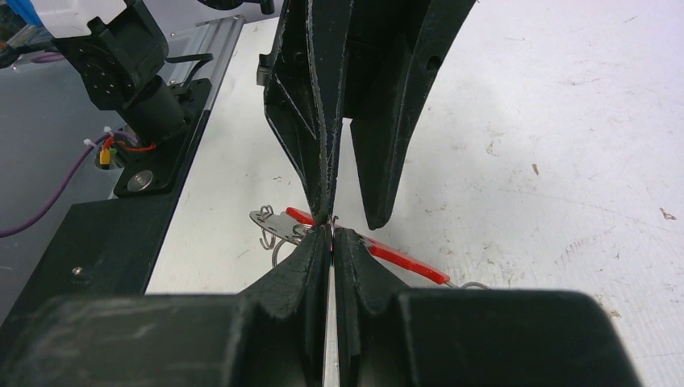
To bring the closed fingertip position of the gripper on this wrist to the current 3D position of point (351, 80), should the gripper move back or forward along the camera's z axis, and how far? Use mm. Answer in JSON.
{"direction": "forward", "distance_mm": 35}

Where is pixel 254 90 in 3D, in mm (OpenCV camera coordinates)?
(-112, -135, 462)

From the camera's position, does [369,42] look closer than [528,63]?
Yes

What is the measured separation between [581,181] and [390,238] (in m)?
0.162

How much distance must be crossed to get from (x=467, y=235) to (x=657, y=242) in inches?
4.96

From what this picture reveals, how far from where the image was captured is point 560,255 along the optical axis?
0.818ft

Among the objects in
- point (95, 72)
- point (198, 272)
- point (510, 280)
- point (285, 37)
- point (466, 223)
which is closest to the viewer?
point (285, 37)

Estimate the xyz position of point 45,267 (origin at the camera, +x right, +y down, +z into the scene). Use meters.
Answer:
(-0.291, 0.074, 0.342)

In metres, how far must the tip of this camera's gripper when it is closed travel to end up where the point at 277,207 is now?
0.191

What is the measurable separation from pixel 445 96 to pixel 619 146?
16.3cm

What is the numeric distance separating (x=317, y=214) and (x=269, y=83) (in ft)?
0.248

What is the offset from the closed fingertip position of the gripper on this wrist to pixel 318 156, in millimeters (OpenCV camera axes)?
(-7, -36, 15)

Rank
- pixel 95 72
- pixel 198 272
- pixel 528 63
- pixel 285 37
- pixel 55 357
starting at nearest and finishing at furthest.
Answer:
pixel 55 357
pixel 285 37
pixel 198 272
pixel 95 72
pixel 528 63

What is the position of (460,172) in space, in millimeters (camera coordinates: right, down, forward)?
(108, -18, 313)

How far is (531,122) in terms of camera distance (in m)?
0.331

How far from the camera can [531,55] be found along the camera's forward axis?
390mm

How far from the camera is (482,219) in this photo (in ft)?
0.918

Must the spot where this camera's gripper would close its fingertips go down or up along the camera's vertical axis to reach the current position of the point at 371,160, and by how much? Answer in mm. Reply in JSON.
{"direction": "up", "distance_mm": 34}

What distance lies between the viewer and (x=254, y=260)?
0.301 meters

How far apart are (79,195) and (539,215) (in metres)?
0.475

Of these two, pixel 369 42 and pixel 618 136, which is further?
pixel 618 136

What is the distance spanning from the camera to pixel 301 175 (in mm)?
174

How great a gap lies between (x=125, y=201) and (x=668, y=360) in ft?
1.533

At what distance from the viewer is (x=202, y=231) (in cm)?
33.2

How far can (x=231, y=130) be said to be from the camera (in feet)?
1.377

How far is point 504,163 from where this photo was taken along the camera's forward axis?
1.012 ft

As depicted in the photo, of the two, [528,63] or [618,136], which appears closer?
[618,136]
